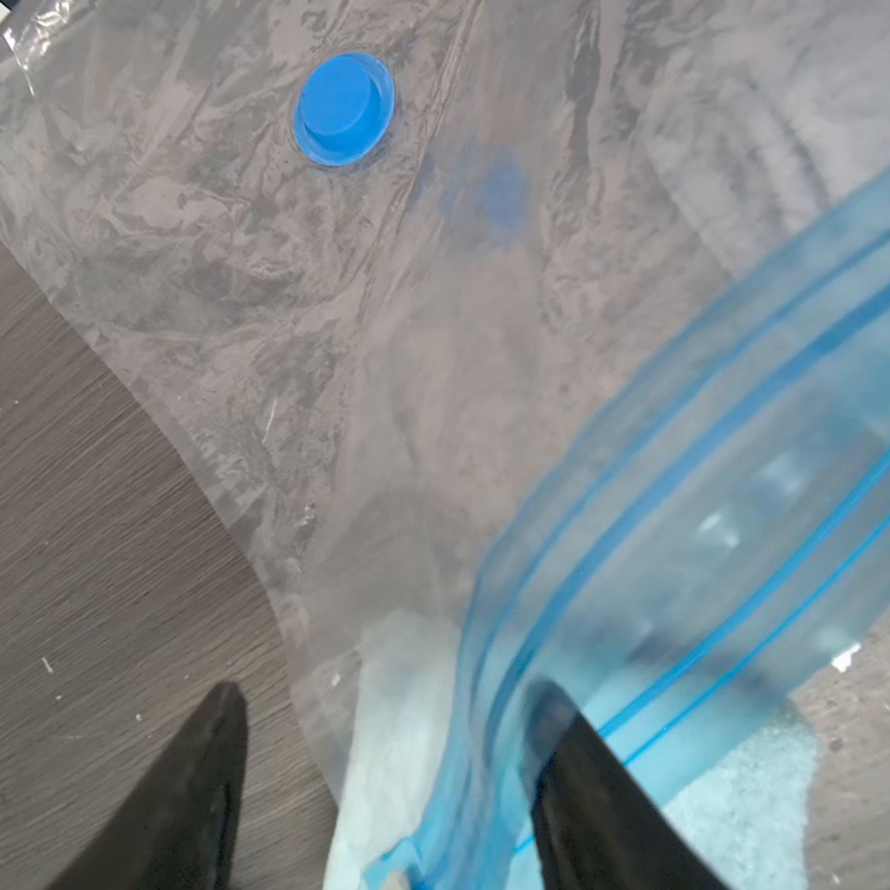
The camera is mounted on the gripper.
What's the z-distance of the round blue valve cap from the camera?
Approximately 9.5 inches
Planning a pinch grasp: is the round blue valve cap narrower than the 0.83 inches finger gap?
No
